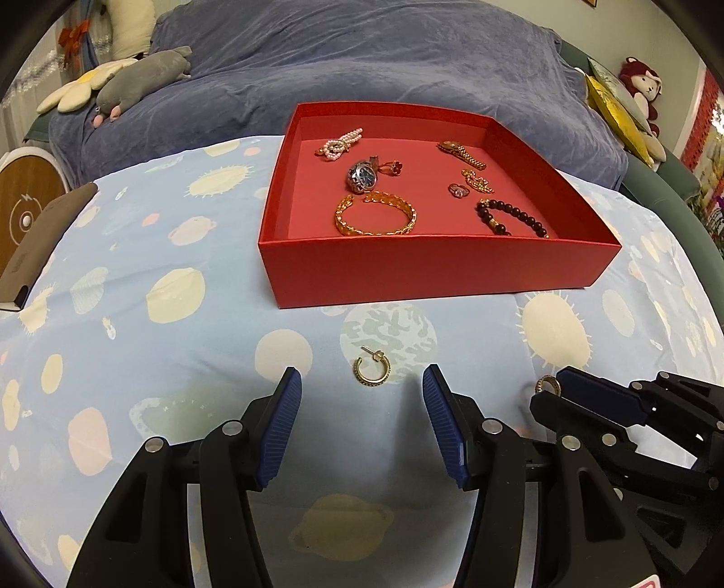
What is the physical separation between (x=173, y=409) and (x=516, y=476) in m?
0.148

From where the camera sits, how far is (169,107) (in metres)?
0.505

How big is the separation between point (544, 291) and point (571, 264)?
3.1cm

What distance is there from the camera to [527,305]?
16.6 cm

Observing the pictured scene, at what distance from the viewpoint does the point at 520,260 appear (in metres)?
0.141

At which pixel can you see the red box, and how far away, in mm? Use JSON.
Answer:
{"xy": [435, 267], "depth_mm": 139}

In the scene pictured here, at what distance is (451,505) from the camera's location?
0.098 m

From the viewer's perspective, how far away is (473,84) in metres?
0.660

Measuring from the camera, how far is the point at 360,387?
13.0cm

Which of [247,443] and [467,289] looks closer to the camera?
[247,443]

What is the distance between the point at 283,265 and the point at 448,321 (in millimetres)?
94

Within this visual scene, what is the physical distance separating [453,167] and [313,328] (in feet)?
0.767

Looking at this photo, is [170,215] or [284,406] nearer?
[284,406]

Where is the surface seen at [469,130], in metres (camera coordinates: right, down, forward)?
(0.134, -0.219, 0.286)

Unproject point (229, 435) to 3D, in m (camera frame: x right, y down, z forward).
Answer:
(-0.040, 0.039, 0.070)

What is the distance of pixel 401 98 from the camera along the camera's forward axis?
58.2 cm

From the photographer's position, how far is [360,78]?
0.564 metres

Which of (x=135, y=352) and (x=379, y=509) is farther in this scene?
(x=135, y=352)
